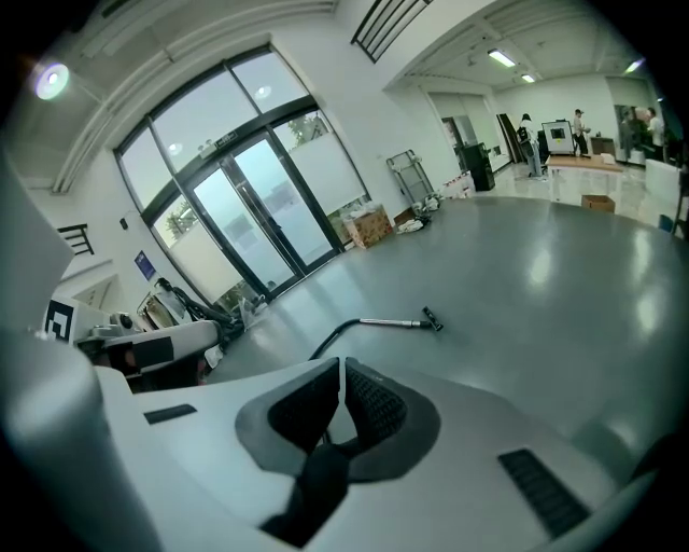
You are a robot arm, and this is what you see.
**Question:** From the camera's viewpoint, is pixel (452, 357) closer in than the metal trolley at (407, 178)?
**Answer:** Yes

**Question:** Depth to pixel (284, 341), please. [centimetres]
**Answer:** 156.3 cm

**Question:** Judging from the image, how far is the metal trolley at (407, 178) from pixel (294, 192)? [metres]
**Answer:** 1.902 m

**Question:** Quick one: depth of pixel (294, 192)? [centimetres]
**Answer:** 230.4 cm

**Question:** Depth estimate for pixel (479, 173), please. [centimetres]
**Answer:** 260.3 cm

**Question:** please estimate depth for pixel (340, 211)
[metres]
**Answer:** 2.660 m

